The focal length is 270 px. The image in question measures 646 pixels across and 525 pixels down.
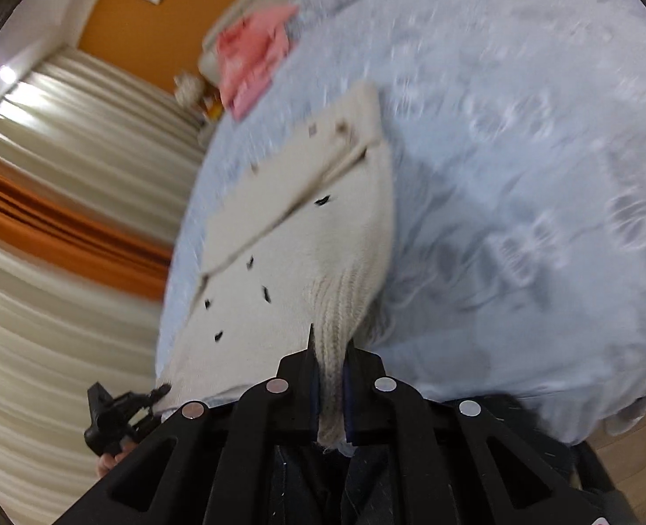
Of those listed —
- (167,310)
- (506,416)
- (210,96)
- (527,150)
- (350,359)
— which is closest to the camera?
(350,359)

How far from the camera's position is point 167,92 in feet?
5.94

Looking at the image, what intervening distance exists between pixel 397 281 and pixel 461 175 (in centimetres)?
12.8

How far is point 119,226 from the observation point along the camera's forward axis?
50.25 inches

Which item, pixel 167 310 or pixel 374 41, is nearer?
pixel 374 41

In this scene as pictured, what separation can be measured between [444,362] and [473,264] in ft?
0.28

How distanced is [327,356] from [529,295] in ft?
0.56

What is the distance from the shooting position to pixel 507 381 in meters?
0.15

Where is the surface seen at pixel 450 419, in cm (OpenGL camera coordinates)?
(3.7, -4.6, -6.5)

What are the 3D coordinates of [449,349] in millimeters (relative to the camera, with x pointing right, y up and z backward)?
(103, -71, -197)

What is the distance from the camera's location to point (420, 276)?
9.48 inches

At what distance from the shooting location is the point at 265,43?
106.9 cm

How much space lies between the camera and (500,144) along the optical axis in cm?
22.0

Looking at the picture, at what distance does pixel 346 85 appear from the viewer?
0.49 m

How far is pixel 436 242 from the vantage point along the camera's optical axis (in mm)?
241

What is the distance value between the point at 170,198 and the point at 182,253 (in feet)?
3.44

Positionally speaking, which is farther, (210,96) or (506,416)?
(210,96)

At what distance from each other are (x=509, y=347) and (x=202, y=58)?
225.9 centimetres

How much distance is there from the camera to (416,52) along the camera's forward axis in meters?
0.37

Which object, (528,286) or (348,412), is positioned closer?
(348,412)

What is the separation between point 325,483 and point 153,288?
1479 millimetres

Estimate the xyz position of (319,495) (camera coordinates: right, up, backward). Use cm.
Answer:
(-0.6, -24.4, -21.0)

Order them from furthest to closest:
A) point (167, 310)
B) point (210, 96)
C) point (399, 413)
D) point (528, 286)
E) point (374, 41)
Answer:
point (210, 96) → point (167, 310) → point (374, 41) → point (528, 286) → point (399, 413)
